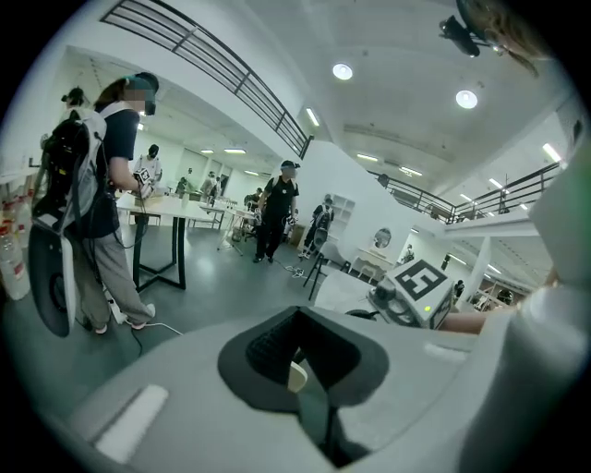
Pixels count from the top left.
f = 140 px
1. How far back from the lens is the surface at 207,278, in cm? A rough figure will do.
About 133 cm from the camera.
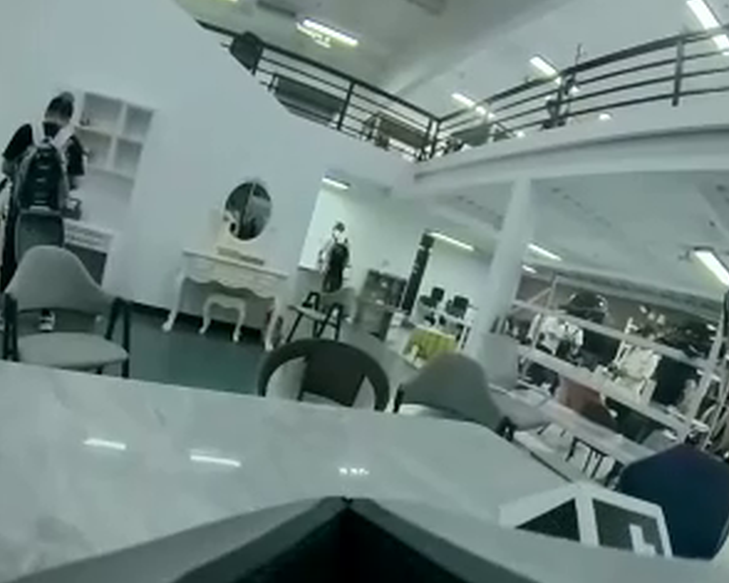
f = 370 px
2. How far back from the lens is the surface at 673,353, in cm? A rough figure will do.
About 199 cm from the camera.
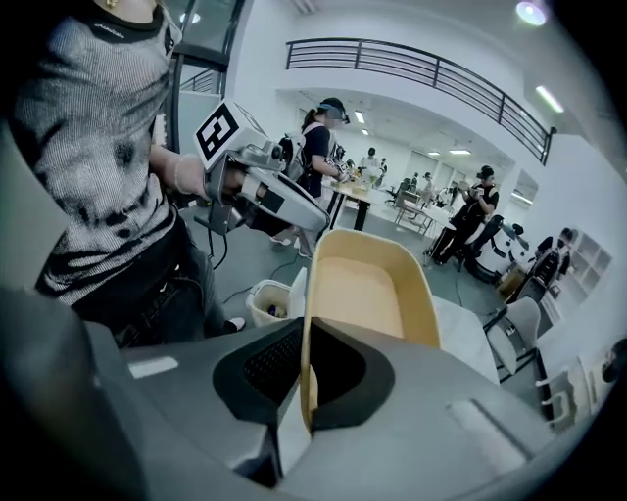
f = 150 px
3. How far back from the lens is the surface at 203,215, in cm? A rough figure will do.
About 191 cm from the camera.
